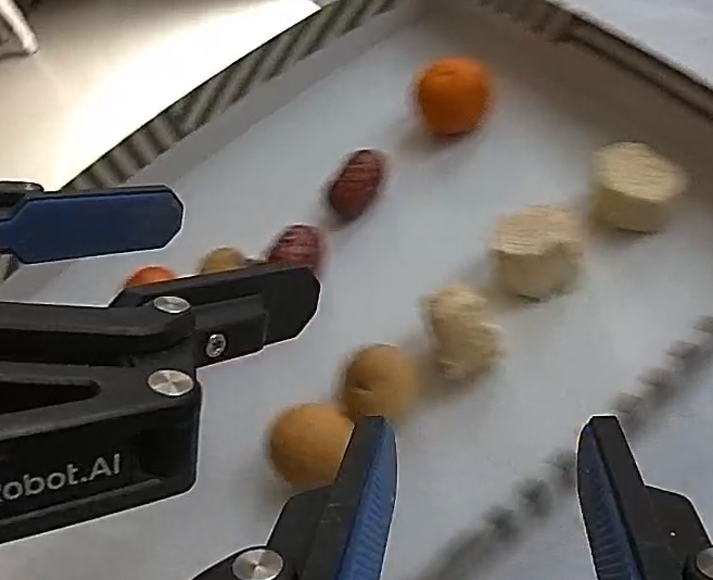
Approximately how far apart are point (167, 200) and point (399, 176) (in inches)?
4.05

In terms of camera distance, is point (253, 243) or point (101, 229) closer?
point (101, 229)

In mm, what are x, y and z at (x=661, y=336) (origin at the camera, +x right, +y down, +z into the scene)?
(93, 15, 189)

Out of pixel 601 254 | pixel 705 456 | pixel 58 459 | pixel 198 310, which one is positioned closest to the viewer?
pixel 58 459

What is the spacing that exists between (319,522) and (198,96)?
0.235 m

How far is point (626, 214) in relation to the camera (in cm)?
20.5

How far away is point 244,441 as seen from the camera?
0.220 meters

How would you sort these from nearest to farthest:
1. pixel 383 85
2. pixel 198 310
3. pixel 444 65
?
pixel 198 310, pixel 444 65, pixel 383 85

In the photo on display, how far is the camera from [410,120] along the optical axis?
0.277m

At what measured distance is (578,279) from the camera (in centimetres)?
21.0

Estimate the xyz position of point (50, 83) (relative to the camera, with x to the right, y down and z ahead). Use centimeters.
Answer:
(-113.9, -72.4, 217.8)

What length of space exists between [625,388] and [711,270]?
0.050 metres

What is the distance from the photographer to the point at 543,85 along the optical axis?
26.2 cm

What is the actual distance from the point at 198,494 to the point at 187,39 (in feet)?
6.612

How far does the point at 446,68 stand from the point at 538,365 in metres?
0.123

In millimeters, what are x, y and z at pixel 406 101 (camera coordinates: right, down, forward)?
(20, -82, 284)

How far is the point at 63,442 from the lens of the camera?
8.2 centimetres

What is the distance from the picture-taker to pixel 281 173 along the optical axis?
285 millimetres

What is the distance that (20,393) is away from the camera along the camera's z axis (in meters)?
0.087

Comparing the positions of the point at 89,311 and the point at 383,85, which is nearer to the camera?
the point at 89,311

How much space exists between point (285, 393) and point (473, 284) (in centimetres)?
7.4

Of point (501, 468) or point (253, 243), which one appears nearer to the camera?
point (501, 468)

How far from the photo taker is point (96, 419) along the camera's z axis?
0.278ft
